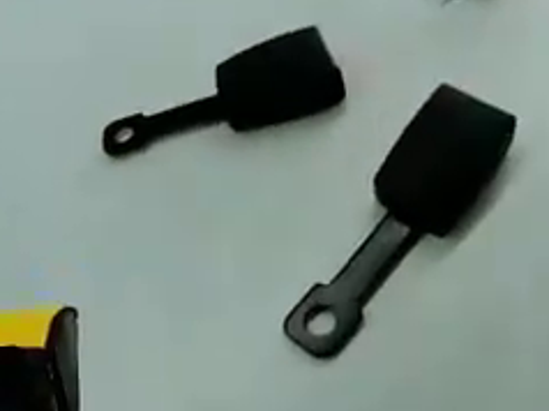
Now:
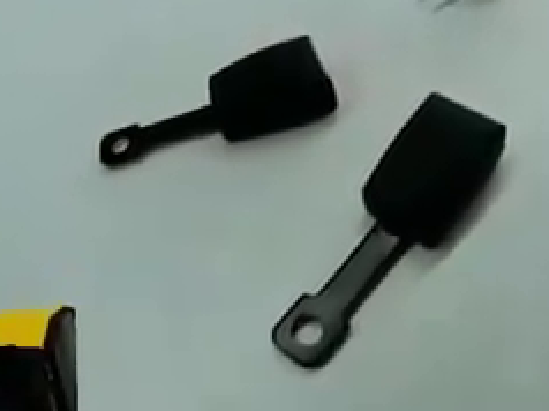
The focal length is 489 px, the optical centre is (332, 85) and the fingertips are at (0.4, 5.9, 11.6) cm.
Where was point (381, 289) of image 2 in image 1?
[393, 279]
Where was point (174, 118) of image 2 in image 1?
[179, 108]
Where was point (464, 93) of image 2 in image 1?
[472, 84]
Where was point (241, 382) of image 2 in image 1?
[248, 374]
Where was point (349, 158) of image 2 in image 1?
[359, 147]
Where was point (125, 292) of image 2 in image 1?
[128, 286]
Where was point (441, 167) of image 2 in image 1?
[451, 157]
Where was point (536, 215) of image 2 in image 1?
[542, 209]
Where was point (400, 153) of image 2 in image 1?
[410, 143]
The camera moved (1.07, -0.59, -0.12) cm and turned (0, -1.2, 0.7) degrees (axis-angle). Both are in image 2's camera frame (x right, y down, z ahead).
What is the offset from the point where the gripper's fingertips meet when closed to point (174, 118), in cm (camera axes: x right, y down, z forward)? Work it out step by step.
Match in image 1: (179, 108)
Lens distortion: too large to triangulate
Depth by eye ≈ 30.7 cm
Right of the camera ≈ -10.3 cm
Down from the camera ≈ 2.2 cm
Offset = (right, down, depth) - fingertips = (-10.3, 2.2, 30.7) - (0.4, 5.9, 11.6) = (-10.7, -3.7, 19.1) cm
Between the fingers? no
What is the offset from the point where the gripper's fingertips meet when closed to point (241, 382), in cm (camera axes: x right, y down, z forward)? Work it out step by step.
Match in image 1: (248, 374)
Lens distortion: too large to triangulate
Depth by eye ≈ 19.5 cm
Right of the camera ≈ -4.2 cm
Down from the camera ≈ 13.8 cm
Offset = (right, down, depth) - fingertips = (-4.2, 13.8, 19.5) - (0.4, 5.9, 11.6) = (-4.6, 7.9, 7.9) cm
Between the fingers? no
